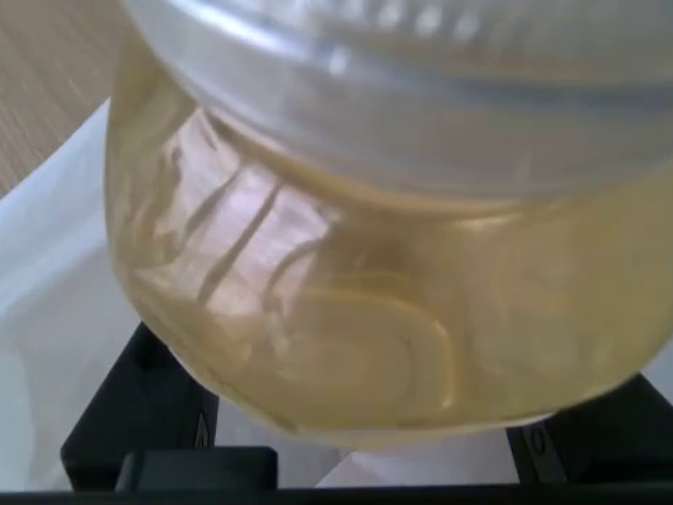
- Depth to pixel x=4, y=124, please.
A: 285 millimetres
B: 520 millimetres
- A
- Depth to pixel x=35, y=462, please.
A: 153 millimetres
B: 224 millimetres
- A
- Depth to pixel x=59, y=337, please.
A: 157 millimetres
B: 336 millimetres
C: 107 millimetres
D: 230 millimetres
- A
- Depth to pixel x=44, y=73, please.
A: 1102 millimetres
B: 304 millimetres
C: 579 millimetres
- B
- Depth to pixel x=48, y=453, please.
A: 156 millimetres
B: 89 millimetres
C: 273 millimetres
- A
